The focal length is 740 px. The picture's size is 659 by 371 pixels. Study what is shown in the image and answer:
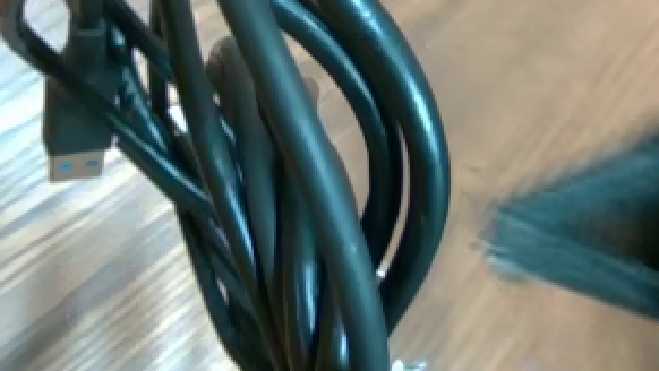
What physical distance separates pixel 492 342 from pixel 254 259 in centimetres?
31.6

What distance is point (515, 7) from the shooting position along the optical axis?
16.74 inches

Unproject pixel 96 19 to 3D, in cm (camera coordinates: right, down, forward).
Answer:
(-3.9, -2.8, 12.4)

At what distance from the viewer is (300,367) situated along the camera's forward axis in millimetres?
86

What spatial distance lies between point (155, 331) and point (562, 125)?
0.263 meters

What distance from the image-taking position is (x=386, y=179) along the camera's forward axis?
0.089 metres

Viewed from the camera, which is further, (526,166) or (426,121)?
(526,166)

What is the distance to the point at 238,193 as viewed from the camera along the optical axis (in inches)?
3.77

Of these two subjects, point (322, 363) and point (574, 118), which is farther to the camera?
point (574, 118)

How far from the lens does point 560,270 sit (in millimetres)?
190

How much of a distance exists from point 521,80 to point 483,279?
0.390 feet

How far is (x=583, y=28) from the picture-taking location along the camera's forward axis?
1.481ft

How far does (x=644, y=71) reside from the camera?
0.476 m

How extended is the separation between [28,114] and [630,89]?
360 mm

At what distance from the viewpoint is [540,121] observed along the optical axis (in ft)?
1.390

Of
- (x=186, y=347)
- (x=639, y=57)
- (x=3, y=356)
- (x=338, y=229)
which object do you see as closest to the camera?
(x=338, y=229)

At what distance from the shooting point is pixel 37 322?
0.283 metres

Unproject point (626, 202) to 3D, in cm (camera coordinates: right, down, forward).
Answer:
(7.7, 0.4, 18.7)

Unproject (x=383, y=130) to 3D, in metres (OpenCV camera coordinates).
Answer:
(0.007, -0.007, 0.087)

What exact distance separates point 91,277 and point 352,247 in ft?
0.781

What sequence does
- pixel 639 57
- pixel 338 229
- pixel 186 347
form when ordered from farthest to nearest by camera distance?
1. pixel 639 57
2. pixel 186 347
3. pixel 338 229

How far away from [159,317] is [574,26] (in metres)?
0.305

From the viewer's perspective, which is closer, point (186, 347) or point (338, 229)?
point (338, 229)
